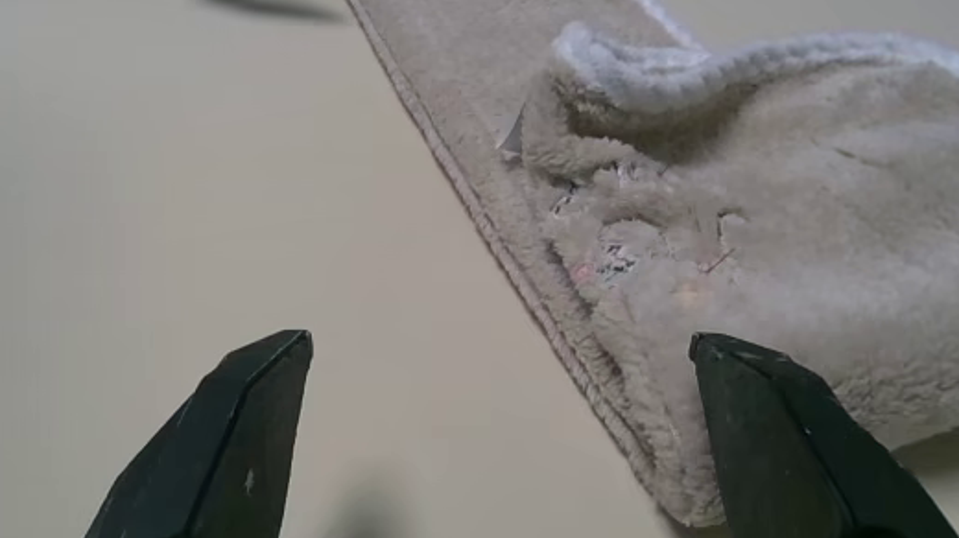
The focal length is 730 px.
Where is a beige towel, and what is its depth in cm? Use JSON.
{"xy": [806, 198], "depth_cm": 16.3}
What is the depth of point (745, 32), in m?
0.299
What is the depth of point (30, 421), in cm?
14.7
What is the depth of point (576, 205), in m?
0.173
